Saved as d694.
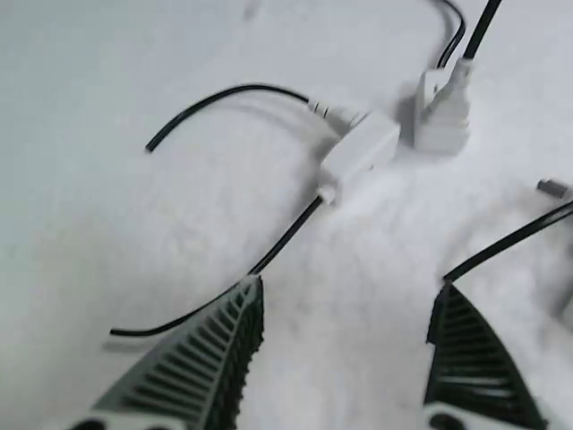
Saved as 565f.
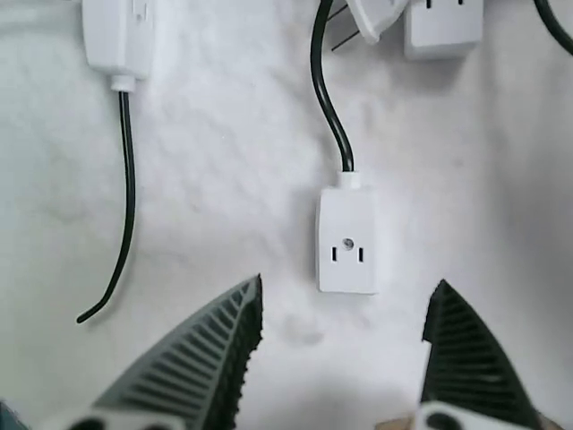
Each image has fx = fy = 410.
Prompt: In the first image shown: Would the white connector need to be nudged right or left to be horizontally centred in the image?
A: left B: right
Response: A

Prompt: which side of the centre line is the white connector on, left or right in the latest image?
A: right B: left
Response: B

